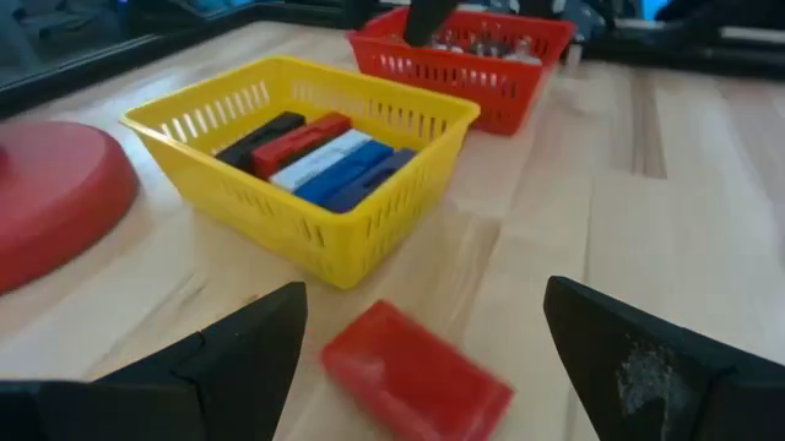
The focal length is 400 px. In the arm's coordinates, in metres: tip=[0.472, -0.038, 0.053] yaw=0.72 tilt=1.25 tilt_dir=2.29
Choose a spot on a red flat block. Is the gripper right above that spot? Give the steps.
Red flat block: at (417, 375)
Going straight down, the gripper lands at: (423, 380)
Gap right in the picture: about -0.002 m
Gap up in the picture: about 0.002 m
Picture right, in the arm's axes = (cos(yaw), sin(yaw)) = (cos(0.72), sin(0.72)) = (0.752, 0.659)
Picture up, in the arm's axes = (-sin(yaw), cos(yaw)) = (-0.659, 0.752)
Move = gap right * picture right + gap up * picture up = -0.002 * (0.752, 0.659) + 0.002 * (-0.659, 0.752) = (-0.003, 0.000) m
Target = tip + move = (0.472, -0.038) + (-0.003, 0.000) = (0.469, -0.038) m
Distance to move = sqrt((-0.003)^2 + 0.000^2) = 0.003 m
Lined up (within 0.02 m)? 0.003 < 0.02, so yes
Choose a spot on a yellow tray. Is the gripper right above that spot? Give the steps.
Yellow tray: at (307, 239)
Going straight down, the gripper lands at: (423, 380)
Gap right in the picture: about -0.046 m
Gap up in the picture: about 0.048 m
Picture right, in the arm's axes = (cos(yaw), sin(yaw)) = (cos(0.72), sin(0.72)) = (0.752, 0.659)
Picture up, in the arm's axes = (-sin(yaw), cos(yaw)) = (-0.659, 0.752)
Move = gap right * picture right + gap up * picture up = -0.046 * (0.752, 0.659) + 0.048 * (-0.659, 0.752) = (-0.066, 0.006) m
Target = tip + move = (0.472, -0.038) + (-0.066, 0.006) = (0.406, -0.032) m
Distance to move = sqrt((-0.066)^2 + 0.006^2) = 0.066 m
Lined up (within 0.02 m)? 0.066 >= 0.02, so no
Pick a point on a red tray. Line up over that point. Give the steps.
Red tray: at (492, 99)
Going straight down, the gripper lands at: (423, 380)
Gap right in the picture: about 0.057 m
Gap up in the picture: about 0.200 m
Picture right, in the arm's axes = (cos(yaw), sin(yaw)) = (cos(0.72), sin(0.72)) = (0.752, 0.659)
Picture up, in the arm's axes = (-sin(yaw), cos(yaw)) = (-0.659, 0.752)
Move = gap right * picture right + gap up * picture up = 0.057 * (0.752, 0.659) + 0.200 * (-0.659, 0.752) = (-0.089, 0.188) m
Target = tip + move = (0.472, -0.038) + (-0.089, 0.188) = (0.383, 0.150) m
Distance to move = sqrt((-0.089)^2 + 0.188^2) = 0.208 m
Lined up before moving (within 0.02 m)? 0.208 >= 0.02, so no
